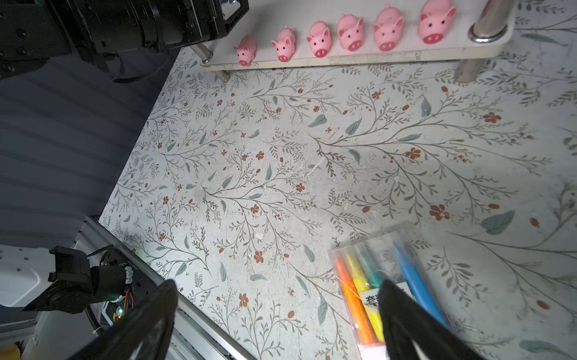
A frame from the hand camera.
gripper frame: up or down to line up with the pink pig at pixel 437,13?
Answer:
Up
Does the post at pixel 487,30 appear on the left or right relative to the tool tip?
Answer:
Right
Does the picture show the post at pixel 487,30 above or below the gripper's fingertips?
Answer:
Above
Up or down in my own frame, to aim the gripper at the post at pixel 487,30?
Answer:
Up
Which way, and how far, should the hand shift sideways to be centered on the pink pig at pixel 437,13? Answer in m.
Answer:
Right 0.178 m
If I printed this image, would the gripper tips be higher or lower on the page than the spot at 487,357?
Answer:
Higher
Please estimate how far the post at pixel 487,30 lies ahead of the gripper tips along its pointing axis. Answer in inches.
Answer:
Approximately 7.3 in
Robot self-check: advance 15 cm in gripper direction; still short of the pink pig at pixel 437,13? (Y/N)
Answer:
Y
